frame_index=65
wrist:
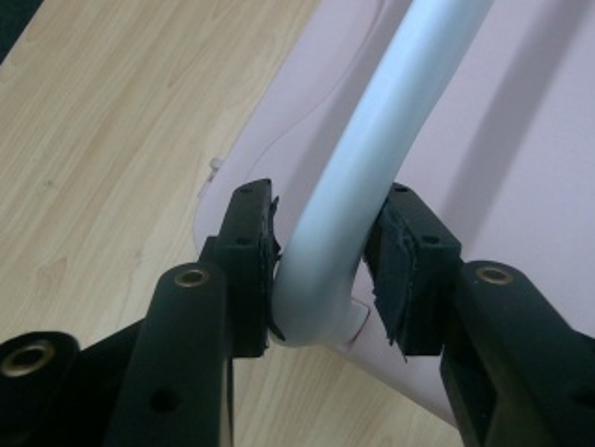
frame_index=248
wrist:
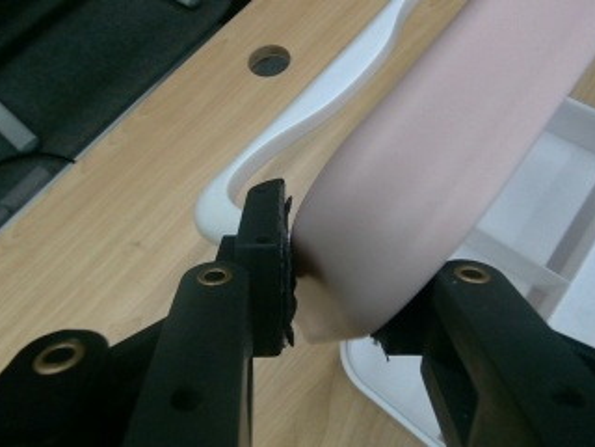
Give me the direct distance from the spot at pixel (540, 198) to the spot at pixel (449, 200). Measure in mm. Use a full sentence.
Taking depth into account, the spot at pixel (540, 198) and the spot at pixel (449, 200) are 216 millimeters apart.
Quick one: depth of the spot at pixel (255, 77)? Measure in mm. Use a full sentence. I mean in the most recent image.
From the lens, the spot at pixel (255, 77) is about 459 millimeters away.
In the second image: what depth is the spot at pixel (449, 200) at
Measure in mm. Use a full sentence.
The depth at the spot at pixel (449, 200) is 74 millimeters.
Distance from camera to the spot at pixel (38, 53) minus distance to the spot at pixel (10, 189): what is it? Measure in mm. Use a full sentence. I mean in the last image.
From the camera, the spot at pixel (38, 53) is more distant than the spot at pixel (10, 189) by 254 millimeters.
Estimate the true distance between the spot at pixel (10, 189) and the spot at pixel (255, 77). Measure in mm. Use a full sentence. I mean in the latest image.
distance from the spot at pixel (10, 189) to the spot at pixel (255, 77) is roughly 1174 millimeters
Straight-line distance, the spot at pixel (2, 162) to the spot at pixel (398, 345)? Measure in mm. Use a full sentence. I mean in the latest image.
A string stretched from the spot at pixel (2, 162) to the spot at pixel (398, 345) would measure 1579 millimeters.
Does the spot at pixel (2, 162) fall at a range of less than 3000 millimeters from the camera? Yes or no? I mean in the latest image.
yes
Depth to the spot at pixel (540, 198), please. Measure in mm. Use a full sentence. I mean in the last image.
In camera coordinates, the spot at pixel (540, 198) has a depth of 251 millimeters.
